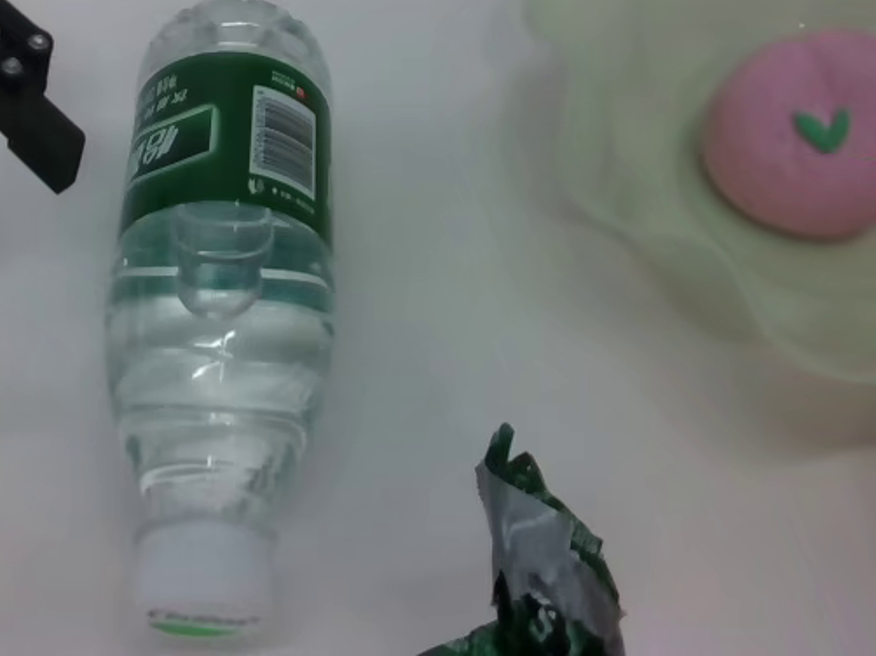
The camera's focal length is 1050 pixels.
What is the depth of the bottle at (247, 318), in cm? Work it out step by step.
True size ≈ 5.7 cm
Edges: (107, 318), (332, 318)
Size in pixels = 332 - 107 = 225 px
Depth = focal length × true size / size in pixels = 1050 × 5.7 / 225 = 26.6 cm
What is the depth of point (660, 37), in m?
0.375
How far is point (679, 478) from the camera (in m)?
0.297
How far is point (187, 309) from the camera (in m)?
0.256
